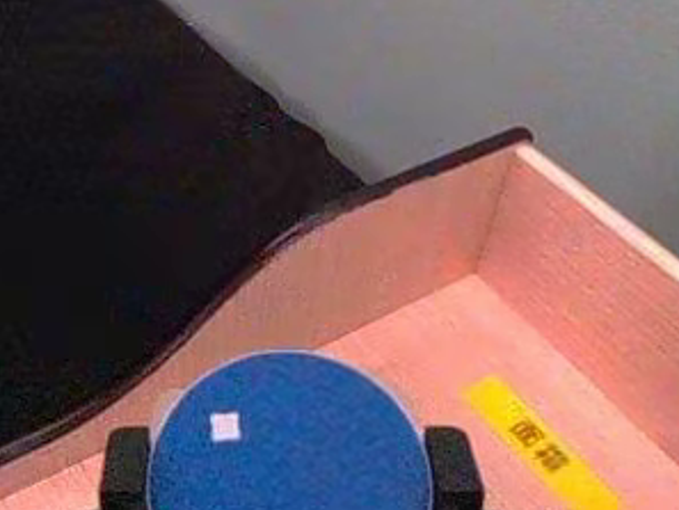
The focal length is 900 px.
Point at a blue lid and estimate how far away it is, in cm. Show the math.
Location: (289, 467)
Opposite edges: (149, 490), (428, 490)
Size in the image = 428 - 149 = 279 px
Physical size: about 4.5 cm
Depth = focal length * physical size / size in the image = 900 * 4.5 / 279 = 14.5 cm
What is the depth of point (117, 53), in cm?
53.2
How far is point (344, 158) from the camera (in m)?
0.481
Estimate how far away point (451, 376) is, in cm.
26.4
